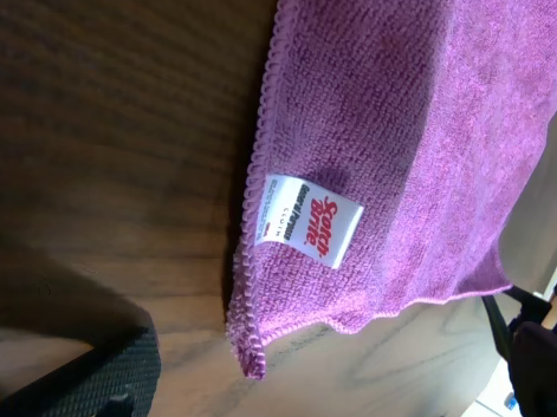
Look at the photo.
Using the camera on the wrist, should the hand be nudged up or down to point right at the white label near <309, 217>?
up
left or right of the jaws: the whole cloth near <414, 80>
right
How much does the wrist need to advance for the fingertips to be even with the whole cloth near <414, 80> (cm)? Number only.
5.2
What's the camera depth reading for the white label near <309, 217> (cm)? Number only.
10.9
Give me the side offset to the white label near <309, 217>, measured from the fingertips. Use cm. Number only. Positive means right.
-0.4
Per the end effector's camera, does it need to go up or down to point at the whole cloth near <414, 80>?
up
